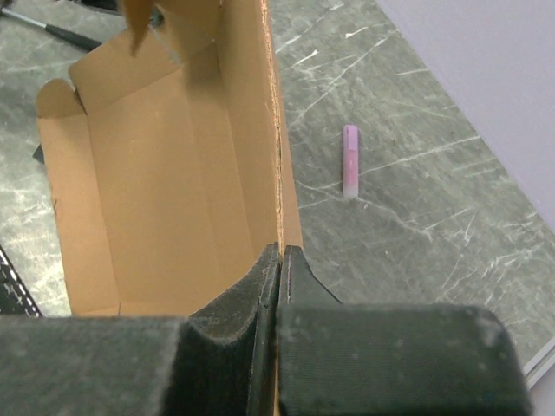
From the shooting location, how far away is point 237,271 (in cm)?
36.8

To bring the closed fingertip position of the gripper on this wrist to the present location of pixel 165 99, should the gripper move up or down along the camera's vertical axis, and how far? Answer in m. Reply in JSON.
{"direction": "up", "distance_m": 0.131}

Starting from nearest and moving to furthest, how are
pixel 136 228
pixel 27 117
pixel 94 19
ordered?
1. pixel 136 228
2. pixel 27 117
3. pixel 94 19

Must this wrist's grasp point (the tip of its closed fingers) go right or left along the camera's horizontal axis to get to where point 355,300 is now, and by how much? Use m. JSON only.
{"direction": "right", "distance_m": 0.112}

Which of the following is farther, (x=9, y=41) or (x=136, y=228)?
(x=9, y=41)

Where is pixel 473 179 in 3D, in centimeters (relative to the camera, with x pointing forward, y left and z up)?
(61.3, -33.2, 4.7)

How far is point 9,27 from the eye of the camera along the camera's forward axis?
0.576 m

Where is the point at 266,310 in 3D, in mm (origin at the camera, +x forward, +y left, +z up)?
(84, 2, -23)

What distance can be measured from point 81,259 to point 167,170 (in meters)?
0.137

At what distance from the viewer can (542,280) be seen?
58.8cm

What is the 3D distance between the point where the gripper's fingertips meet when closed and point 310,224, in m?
0.415

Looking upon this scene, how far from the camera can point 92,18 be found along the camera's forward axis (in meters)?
0.595

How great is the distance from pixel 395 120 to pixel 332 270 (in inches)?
10.81

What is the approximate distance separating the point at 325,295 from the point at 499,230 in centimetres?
62.1

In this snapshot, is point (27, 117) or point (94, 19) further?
point (94, 19)

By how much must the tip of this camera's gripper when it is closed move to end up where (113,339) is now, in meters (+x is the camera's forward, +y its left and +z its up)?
(-0.116, 0.017, 0.007)

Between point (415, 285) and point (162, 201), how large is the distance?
0.387 metres

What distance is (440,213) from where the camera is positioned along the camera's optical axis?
592 millimetres

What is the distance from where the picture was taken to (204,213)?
0.380 metres

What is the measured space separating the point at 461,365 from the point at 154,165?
1.329 ft

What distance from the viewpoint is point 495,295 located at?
22.52 inches

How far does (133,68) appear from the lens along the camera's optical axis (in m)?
0.402

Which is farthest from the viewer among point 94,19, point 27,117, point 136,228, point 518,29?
point 94,19

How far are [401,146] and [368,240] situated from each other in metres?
0.170

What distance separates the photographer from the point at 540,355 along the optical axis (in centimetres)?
55.9

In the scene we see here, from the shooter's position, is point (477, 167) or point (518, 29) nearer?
point (518, 29)

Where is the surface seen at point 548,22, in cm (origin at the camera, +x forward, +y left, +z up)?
(45.4, -34.6, 23.7)
